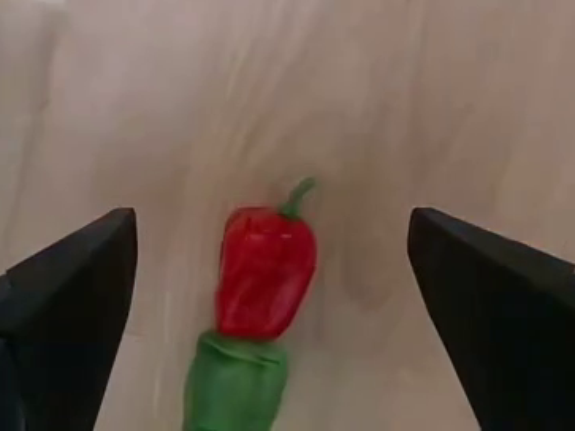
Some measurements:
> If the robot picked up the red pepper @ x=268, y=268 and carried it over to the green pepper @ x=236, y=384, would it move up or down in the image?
down
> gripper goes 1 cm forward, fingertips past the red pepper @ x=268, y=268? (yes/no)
No
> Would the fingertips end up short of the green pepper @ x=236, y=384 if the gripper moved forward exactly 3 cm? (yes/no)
No
